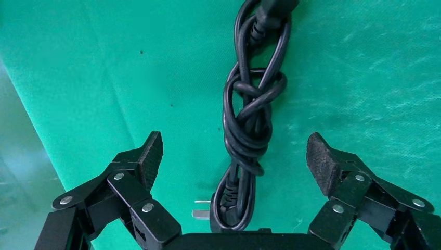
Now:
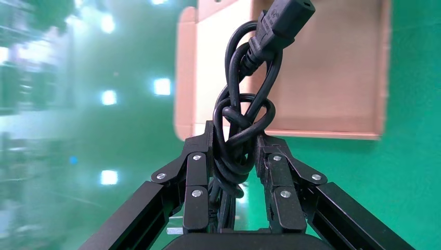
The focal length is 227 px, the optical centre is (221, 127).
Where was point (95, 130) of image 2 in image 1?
out of view
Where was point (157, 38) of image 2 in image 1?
out of view
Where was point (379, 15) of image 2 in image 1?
out of view
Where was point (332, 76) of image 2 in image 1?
out of view
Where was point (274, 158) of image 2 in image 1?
on the gripper
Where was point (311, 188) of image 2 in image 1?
on the gripper
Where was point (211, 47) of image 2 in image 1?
out of view
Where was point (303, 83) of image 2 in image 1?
out of view
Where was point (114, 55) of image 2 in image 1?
out of view
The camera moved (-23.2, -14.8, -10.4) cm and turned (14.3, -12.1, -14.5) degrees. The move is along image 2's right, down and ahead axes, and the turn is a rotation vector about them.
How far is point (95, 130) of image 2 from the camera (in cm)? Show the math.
Match in image 1: out of view, so can't triangulate
Estimated depth ~ 70.0 cm
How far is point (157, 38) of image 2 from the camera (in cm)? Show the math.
Match in image 1: out of view, so can't triangulate
Estimated depth ~ 54.5 cm
